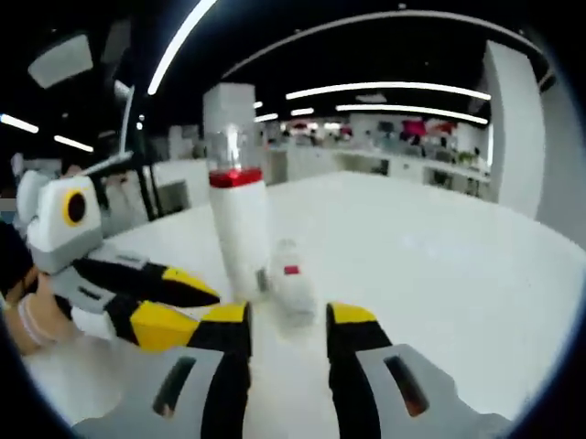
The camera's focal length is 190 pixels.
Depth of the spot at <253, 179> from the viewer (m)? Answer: roughly 0.141m
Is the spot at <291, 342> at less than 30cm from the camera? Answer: yes
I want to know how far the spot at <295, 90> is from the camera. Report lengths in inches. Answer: roughly 167.3in
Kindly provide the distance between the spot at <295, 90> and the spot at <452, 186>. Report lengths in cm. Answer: roughly 434.1cm
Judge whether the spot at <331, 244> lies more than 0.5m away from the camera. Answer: no
